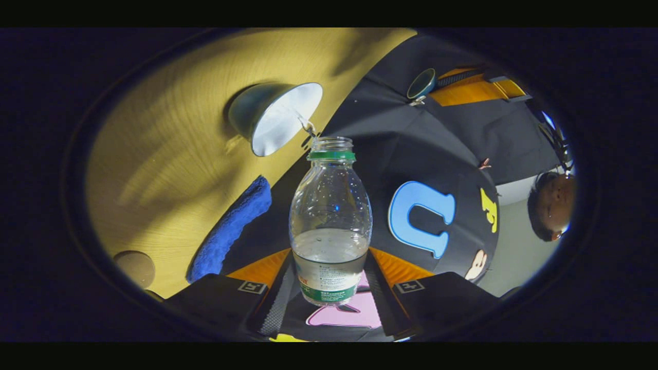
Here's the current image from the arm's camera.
Question: So how far away from us is the spot at pixel x=236, y=293 in this picture in m? Return JSON.
Answer: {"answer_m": 0.065}

Question: From the camera, how far is the spot at pixel x=327, y=249 in m? Return JSON.
Answer: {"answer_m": 0.110}

Question: closer one? the spot at pixel x=437, y=202 / the spot at pixel x=218, y=292
Return JSON.
Answer: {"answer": "spot at pixel x=218, y=292"}

Question: Depth of the spot at pixel x=363, y=204 from the viewer in m? Return JSON.
Answer: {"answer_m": 0.113}

